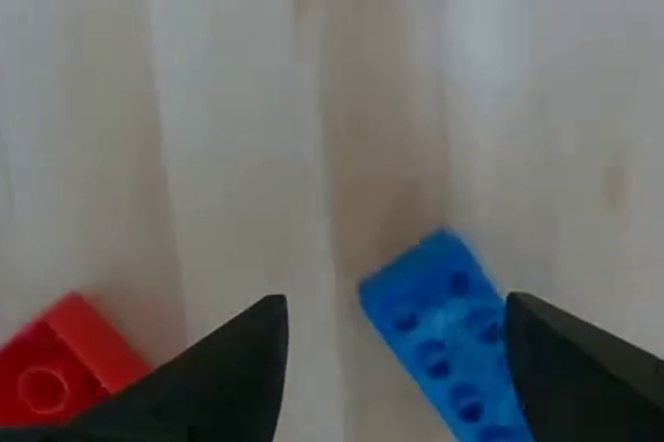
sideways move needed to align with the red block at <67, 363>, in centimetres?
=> 8.4cm left
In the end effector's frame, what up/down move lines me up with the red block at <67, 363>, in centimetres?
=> 2.6cm down
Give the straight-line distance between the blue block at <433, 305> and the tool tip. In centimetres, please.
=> around 3.1cm
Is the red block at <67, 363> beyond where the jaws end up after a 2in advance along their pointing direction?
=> no
